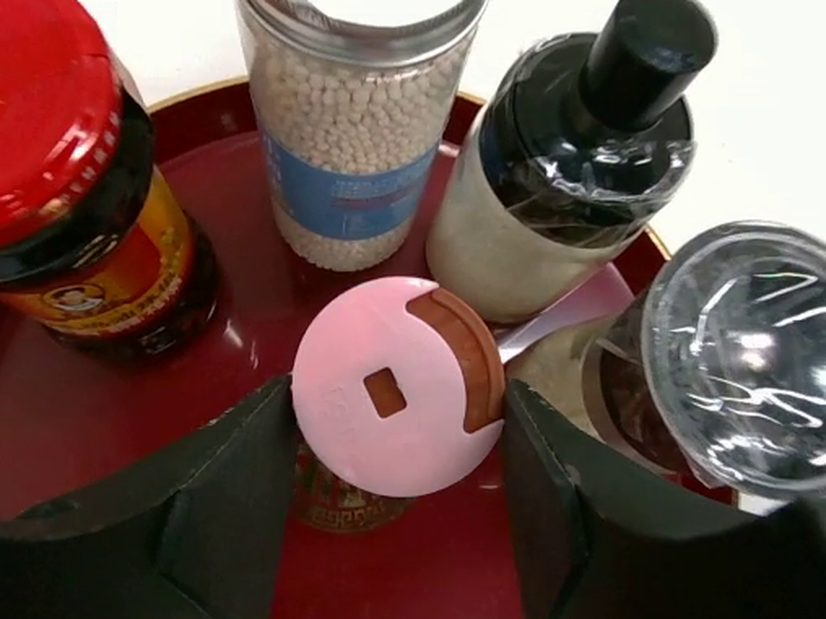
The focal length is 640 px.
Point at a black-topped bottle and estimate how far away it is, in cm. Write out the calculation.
Position in the image: (591, 135)
Opposite edges: (500, 87), (658, 212)
Apparent size = √((658 − 500)² + (212 − 87)²) = 201 px
Real size ≈ 5.5 cm
Depth = focal length × real size / apparent size = 640 × 5.5 / 201 = 17.5 cm
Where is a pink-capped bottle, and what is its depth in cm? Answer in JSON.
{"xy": [397, 387], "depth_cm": 13.4}
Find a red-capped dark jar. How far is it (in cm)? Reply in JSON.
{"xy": [23, 135], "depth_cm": 12.2}
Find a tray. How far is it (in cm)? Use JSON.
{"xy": [7, 411], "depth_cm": 23.4}
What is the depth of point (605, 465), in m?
0.091
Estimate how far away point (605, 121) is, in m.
0.158
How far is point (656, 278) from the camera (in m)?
0.140
